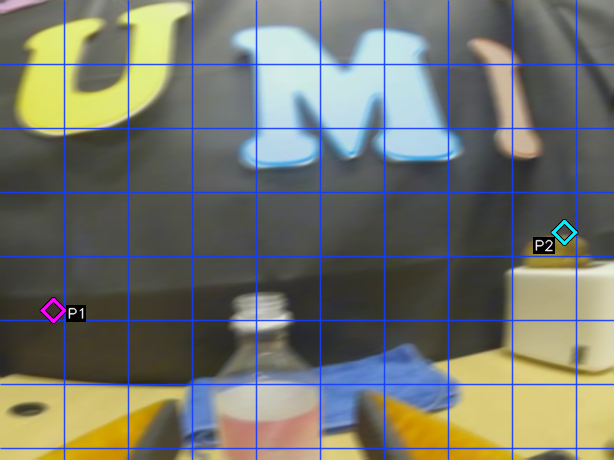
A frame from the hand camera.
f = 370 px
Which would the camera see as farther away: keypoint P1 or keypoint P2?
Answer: Keypoint P2
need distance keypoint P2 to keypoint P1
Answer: 1025 mm
